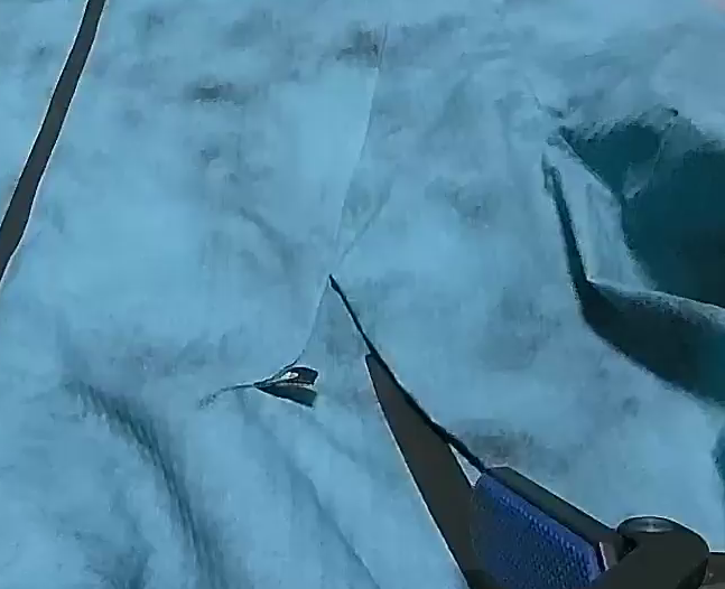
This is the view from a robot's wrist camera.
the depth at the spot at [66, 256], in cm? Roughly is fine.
34
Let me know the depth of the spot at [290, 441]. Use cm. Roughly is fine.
27
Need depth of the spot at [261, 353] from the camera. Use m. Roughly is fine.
0.30
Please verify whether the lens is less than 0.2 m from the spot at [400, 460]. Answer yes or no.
no
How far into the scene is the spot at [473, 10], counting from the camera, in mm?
470
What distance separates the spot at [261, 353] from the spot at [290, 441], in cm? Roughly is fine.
5
